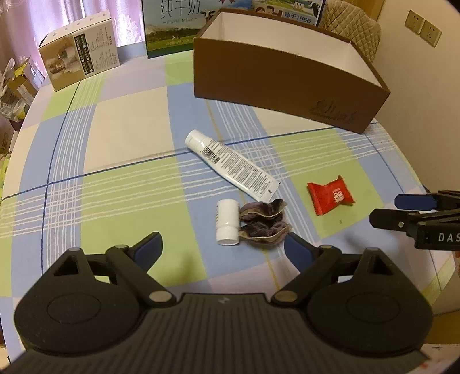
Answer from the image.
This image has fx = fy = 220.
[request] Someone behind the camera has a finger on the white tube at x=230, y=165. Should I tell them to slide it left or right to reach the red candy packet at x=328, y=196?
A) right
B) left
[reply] A)
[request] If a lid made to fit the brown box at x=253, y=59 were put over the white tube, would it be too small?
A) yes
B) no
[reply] B)
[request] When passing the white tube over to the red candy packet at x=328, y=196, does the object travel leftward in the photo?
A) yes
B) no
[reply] B)
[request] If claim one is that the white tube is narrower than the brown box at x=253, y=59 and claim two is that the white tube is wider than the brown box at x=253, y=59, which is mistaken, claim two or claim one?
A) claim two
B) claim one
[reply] A)
